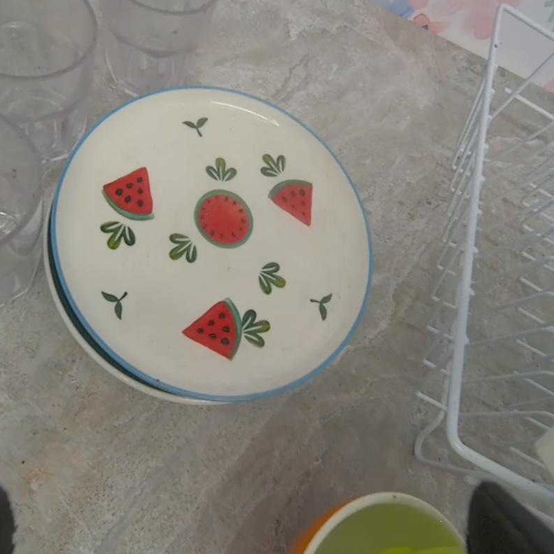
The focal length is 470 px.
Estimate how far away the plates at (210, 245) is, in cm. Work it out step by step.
Physical size ≈ 20.4 cm
Edges: (188, 396), (233, 92)
Size in the image = √((233 - 188)² + (396 - 92)²) = 307 px
Distance from the camera = focal length × physical size / size in the image = 470 × 20.4 / 307 = 31.2 cm
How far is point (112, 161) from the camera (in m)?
0.311
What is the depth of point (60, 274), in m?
0.260
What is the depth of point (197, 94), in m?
0.342
